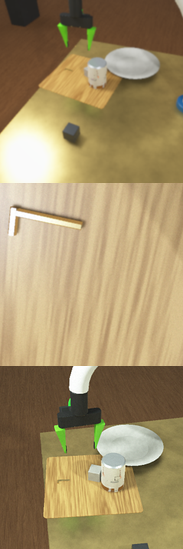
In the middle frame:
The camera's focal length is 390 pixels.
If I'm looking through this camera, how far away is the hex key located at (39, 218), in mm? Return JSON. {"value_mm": 222}
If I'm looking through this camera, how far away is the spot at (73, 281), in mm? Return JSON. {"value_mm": 240}
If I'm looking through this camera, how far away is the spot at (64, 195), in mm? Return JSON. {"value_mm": 219}
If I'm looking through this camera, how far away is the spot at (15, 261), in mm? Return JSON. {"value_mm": 238}
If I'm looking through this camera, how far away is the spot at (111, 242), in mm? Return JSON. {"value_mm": 227}
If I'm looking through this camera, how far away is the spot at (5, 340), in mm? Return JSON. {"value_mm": 261}
